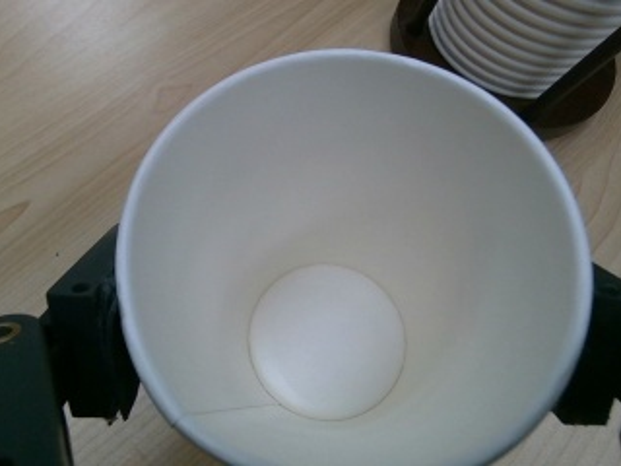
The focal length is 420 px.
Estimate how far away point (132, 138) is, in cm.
17.7
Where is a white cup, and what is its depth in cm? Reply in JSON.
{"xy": [354, 276], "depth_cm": 13.7}
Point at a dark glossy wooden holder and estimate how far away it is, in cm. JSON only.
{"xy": [573, 86], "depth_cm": 16.0}
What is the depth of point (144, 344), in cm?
6.5
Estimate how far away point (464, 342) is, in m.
0.09
